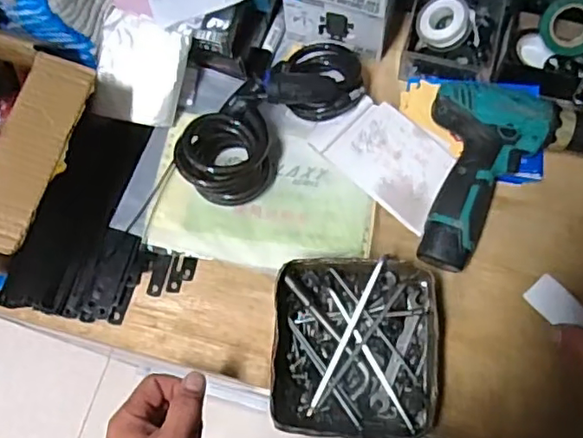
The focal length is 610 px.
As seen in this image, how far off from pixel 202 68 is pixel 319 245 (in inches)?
9.51

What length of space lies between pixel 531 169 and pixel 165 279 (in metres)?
0.40

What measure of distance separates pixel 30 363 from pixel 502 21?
4.137ft

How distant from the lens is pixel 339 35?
0.67 meters

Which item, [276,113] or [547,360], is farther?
[276,113]

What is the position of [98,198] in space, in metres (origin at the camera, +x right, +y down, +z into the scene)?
(-0.202, -0.022, 0.647)

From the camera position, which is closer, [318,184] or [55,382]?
[318,184]

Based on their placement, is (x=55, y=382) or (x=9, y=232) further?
(x=55, y=382)

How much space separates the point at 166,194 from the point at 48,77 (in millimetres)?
160

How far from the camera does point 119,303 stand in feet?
2.06

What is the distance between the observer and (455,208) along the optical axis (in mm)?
593

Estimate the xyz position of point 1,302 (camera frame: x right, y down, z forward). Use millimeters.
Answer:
(-285, 82, 613)

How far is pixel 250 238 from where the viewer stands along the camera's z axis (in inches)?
25.09

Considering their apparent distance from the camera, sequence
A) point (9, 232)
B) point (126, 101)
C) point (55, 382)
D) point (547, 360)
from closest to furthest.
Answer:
point (9, 232)
point (547, 360)
point (126, 101)
point (55, 382)

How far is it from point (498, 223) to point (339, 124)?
20.2 cm

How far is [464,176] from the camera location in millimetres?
602

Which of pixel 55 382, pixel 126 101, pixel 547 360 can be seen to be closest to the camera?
pixel 547 360

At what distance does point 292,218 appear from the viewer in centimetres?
64.4

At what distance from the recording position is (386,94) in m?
0.69

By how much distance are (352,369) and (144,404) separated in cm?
19.2

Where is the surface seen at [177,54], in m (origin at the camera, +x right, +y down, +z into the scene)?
(-0.119, -0.172, 0.637)

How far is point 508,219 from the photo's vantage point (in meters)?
0.64

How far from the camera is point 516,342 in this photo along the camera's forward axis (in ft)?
1.96
